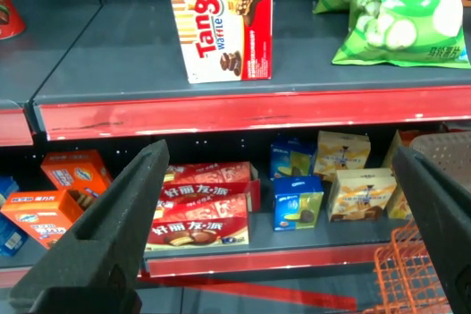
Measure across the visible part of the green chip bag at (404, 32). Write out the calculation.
Actual size ≈ 12.9 cm
Endpoints: (349, 31), (463, 34)
Apparent size = √((463 − 349)² + (34 − 31)²) = 114 px
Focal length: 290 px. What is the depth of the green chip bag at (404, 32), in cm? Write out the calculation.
Depth = focal length × actual size ÷ apparent size = 290 × 12.9 ÷ 114 = 32.8 cm
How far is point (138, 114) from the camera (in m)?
0.305
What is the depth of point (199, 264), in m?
0.605
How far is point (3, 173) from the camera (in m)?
0.685
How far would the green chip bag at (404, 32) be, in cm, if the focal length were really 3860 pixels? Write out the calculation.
Depth = focal length × actual size ÷ apparent size = 3860 × 12.9 ÷ 114 = 436.8 cm
